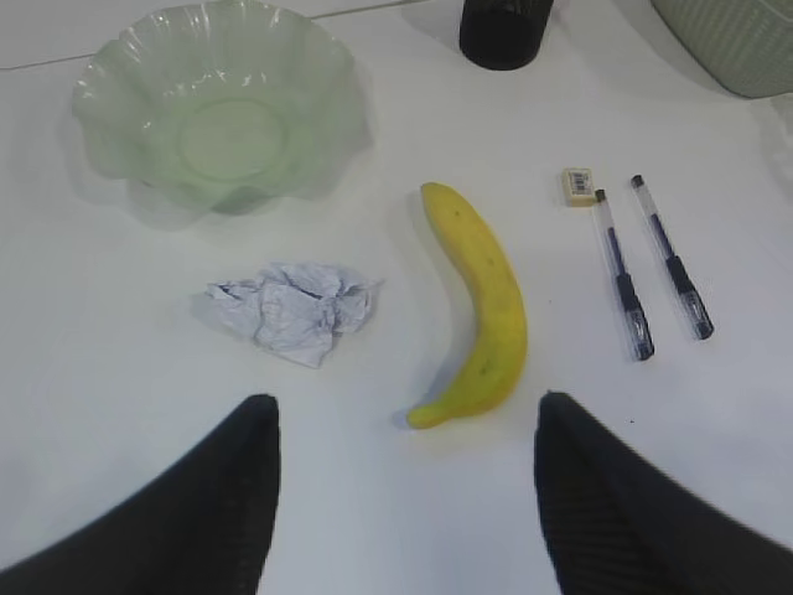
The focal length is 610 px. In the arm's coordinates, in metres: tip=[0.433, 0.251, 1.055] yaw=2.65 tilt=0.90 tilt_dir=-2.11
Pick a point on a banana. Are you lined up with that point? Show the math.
Banana: at (482, 308)
Spot straight below the gripper: (374, 572)
Gap right in the image ≈ 0.070 m
Gap up in the image ≈ 0.161 m
Image right, in the arm's axes = (cos(yaw), sin(yaw)) = (cos(2.65), sin(2.65)) = (-0.882, 0.472)
Image up, in the arm's axes = (-sin(yaw), cos(yaw)) = (-0.472, -0.882)
Move = gap right × image right + gap up × image up = 0.070 × (-0.882, 0.472) + 0.161 × (-0.472, -0.882) = (-0.138, -0.109) m
New position = tip + move = (0.433, 0.251) + (-0.138, -0.109) = (0.295, 0.142) m
Distance to move = √((-0.138)² + (-0.109)²) = 0.176 m
Lined up (within 0.02 m)? 0.176 ≥ 0.02, so no
